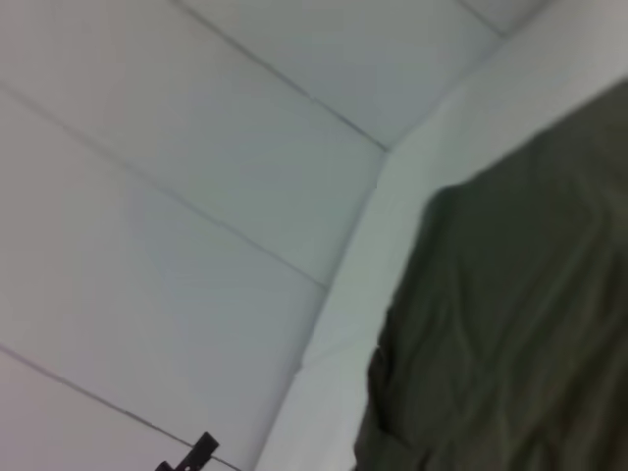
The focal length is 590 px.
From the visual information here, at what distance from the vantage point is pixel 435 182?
0.97 meters

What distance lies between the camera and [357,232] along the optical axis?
123.1 centimetres

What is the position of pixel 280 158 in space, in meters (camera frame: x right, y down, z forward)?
(-0.085, -0.173, 1.275)

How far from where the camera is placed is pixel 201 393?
1.03 meters

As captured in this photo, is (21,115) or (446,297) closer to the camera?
(446,297)

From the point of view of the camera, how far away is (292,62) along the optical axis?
1.29 metres

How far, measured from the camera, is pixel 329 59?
1.25m

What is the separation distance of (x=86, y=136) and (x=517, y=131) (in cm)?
75.3

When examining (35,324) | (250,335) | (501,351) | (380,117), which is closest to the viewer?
(501,351)

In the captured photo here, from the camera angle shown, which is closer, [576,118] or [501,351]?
[501,351]

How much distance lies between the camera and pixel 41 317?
3.154 ft

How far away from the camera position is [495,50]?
1086 mm

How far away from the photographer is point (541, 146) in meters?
0.70

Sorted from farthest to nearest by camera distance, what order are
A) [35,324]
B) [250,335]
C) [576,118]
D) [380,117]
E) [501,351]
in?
[380,117] > [250,335] > [35,324] > [576,118] > [501,351]

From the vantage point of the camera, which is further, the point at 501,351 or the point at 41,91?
the point at 41,91

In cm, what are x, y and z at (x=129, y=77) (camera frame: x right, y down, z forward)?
(-37.2, -31.6, 116.8)

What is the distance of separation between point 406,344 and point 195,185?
2.024 feet

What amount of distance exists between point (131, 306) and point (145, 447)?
234 millimetres

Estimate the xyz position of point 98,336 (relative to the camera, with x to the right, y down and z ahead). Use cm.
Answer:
(-36.6, 16.1, 99.1)

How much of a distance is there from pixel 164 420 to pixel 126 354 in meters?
0.13

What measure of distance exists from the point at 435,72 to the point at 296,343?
601mm

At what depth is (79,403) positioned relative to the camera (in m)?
0.94

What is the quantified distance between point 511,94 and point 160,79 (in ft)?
2.26
